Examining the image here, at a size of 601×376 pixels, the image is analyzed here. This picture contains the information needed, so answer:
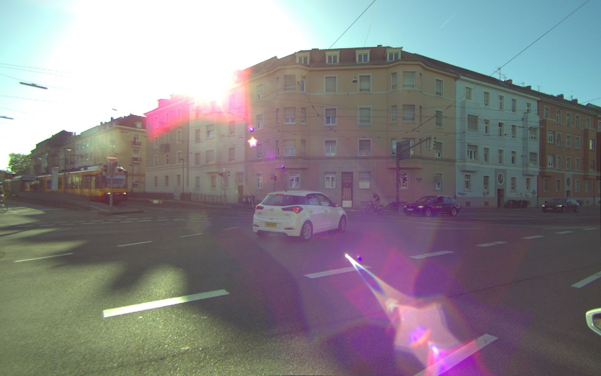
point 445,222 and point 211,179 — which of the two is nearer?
point 445,222

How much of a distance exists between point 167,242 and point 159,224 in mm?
4345

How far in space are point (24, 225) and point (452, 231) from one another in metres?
15.3

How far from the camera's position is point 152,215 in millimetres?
15300

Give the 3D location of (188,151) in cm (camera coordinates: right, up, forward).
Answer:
(-1719, 565, 4650)

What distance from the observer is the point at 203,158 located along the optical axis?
42746 millimetres

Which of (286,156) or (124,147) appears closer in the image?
(286,156)

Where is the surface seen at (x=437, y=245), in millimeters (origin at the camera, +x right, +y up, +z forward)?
(3519, -1380, 8054)

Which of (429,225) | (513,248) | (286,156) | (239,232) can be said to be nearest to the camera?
(513,248)

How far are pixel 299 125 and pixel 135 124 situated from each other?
2097 inches

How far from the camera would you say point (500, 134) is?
4028 centimetres

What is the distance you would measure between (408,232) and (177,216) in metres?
10.4

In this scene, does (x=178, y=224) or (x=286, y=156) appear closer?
(x=178, y=224)

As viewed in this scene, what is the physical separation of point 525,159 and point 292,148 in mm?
32606

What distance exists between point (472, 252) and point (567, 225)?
33.2ft

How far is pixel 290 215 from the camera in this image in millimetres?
8537

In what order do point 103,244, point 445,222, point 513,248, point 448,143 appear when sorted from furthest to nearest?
point 448,143 > point 445,222 > point 513,248 > point 103,244

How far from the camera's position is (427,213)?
19028 millimetres

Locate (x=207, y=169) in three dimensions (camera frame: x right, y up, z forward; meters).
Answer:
(-13.39, 2.75, 43.32)

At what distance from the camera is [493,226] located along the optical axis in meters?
12.6

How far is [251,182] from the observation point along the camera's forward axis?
37212 millimetres

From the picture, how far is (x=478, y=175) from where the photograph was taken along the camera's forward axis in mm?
38215

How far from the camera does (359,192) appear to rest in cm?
3339
